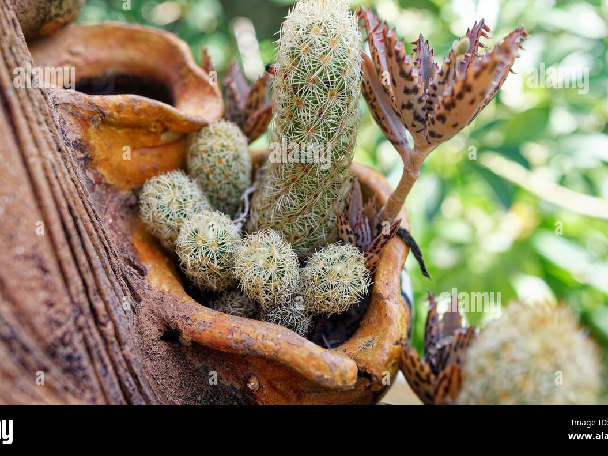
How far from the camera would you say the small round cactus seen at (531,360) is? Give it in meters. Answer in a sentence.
The distance from the camera to the small round cactus seen at (531,360) is 0.182 m.

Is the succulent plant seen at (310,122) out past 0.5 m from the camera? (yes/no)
No.

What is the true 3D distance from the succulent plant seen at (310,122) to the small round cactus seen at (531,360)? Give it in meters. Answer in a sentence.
The succulent plant seen at (310,122) and the small round cactus seen at (531,360) are 0.097 m apart.

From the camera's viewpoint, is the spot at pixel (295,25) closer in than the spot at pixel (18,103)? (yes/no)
No.

